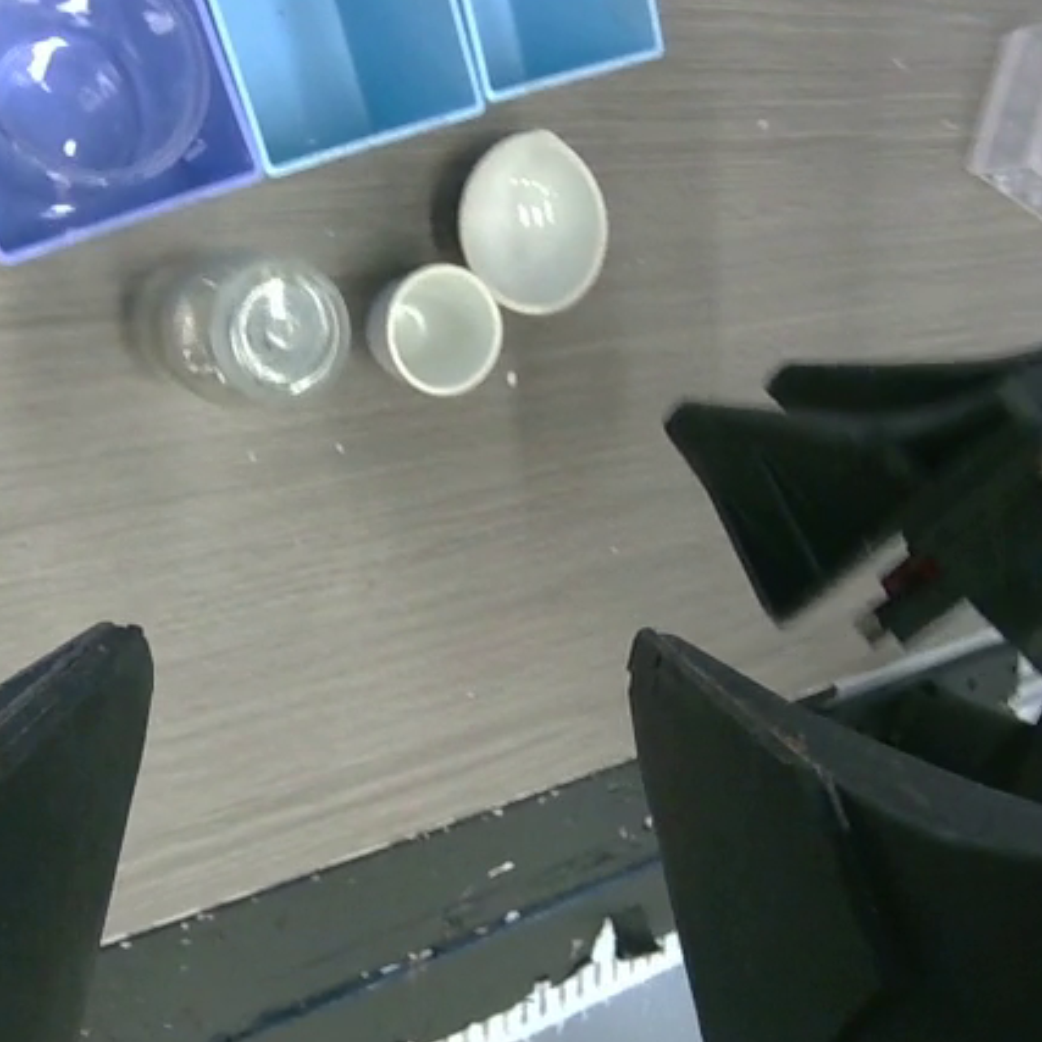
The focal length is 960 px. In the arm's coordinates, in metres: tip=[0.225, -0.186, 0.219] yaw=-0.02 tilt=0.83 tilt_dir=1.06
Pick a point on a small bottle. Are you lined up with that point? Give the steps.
Small bottle: at (242, 325)
Going straight down, the gripper lands at: (115, 488)
Offset right in the image ≈ 0.017 m
Offset up in the image ≈ 0.052 m
Image right, in the arm's axes = (cos(yaw), sin(yaw)) = (cos(-0.02), sin(-0.02)) = (1.000, -0.020)
Image up, in the arm's axes = (-sin(yaw), cos(yaw)) = (0.020, 1.000)
Move = offset right * image right + offset up * image up = 0.017 * (1.000, -0.020) + 0.052 * (0.020, 1.000) = (0.018, 0.052) m
Goal = tip + move = (0.225, -0.186) + (0.018, 0.052) = (0.243, -0.134) m
Length of the move = sqrt(0.018^2 + 0.052^2) = 0.055 m
Lined up (within 0.02 m)? 0.055 >= 0.02, so no
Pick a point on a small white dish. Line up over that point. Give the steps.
Small white dish: at (535, 213)
Going straight down, the gripper lands at: (115, 488)
Offset right in the image ≈ 0.155 m
Offset up in the image ≈ 0.099 m
Image right, in the arm's axes = (cos(yaw), sin(yaw)) = (cos(-0.02), sin(-0.02)) = (1.000, -0.020)
Image up, in the arm's axes = (-sin(yaw), cos(yaw)) = (0.020, 1.000)
Move = offset right * image right + offset up * image up = 0.155 * (1.000, -0.020) + 0.099 * (0.020, 1.000) = (0.157, 0.096) m
Goal = tip + move = (0.225, -0.186) + (0.157, 0.096) = (0.382, -0.090) m
Length of the move = sqrt(0.157^2 + 0.096^2) = 0.184 m
Lined up to begin with (within 0.02 m)? 0.184 >= 0.02, so no
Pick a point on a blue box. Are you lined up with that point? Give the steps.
Blue box: at (345, 32)
Going straight down, the gripper lands at: (115, 488)
Offset right in the image ≈ 0.082 m
Offset up in the image ≈ 0.155 m
Image right, in the arm's axes = (cos(yaw), sin(yaw)) = (cos(-0.02), sin(-0.02)) = (1.000, -0.020)
Image up, in the arm's axes = (-sin(yaw), cos(yaw)) = (0.020, 1.000)
Move = offset right * image right + offset up * image up = 0.082 * (1.000, -0.020) + 0.155 * (0.020, 1.000) = (0.085, 0.153) m
Goal = tip + move = (0.225, -0.186) + (0.085, 0.153) = (0.310, -0.033) m
Length of the move = sqrt(0.085^2 + 0.153^2) = 0.175 m
Lined up (within 0.02 m)? 0.175 >= 0.02, so no
